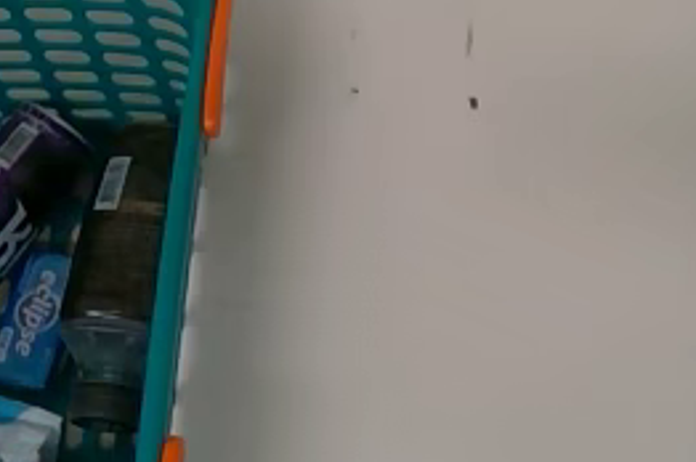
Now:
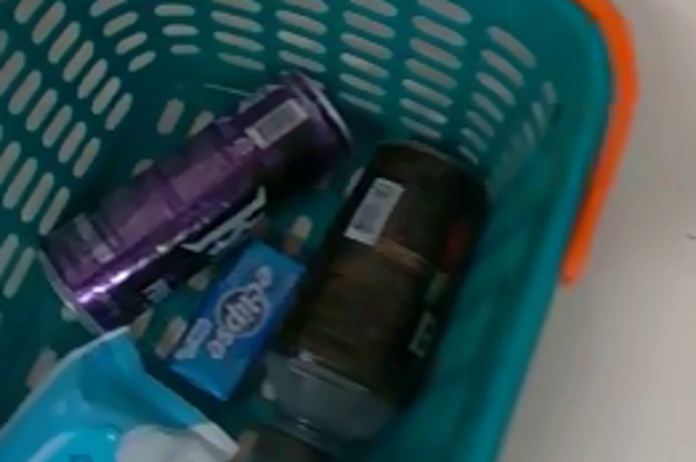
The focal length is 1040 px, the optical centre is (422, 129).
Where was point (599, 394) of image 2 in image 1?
[297, 232]
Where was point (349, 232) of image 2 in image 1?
[96, 206]
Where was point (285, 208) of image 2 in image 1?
[55, 219]
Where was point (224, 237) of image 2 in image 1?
[0, 252]
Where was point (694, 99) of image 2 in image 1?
out of view
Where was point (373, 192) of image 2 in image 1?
[108, 170]
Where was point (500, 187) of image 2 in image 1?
hidden
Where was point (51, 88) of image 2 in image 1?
out of view
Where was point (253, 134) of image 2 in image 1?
out of view
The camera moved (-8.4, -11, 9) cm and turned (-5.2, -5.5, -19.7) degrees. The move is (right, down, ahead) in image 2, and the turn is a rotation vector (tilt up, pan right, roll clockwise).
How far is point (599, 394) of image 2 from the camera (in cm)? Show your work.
Same point in image 1: (297, 232)
Lens distortion: small
With the camera's turn undone = (297, 232) rotated by (5.2, 5.5, 19.7) degrees = (385, 108)
Disparity in y = 108 - 394 = -286 px
Pixels from centre = 108 - 129 = -21 px
Depth = (focal length · move down - pixels from centre · move ahead) / disparity = (1040 · (-11) - (-21) · 9) / (-286) = (-11440 - (-189)) / (-286) = -11251 / (-286) = 39.3 cm
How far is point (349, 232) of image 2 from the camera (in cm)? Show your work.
Same point in image 1: (96, 206)
Lens distortion: small
With the camera's turn undone = (96, 206) rotated by (5.2, 5.5, 19.7) degrees = (210, 18)
Disparity in y = 18 - 232 = -214 px
Pixels from centre = 18 - 129 = -111 px
Depth = (focal length · move down - pixels from centre · move ahead) / disparity = (1040 · (-11) - (-111) · 9) / (-214) = (-11440 - (-999)) / (-214) = -10441 / (-214) = 48.8 cm
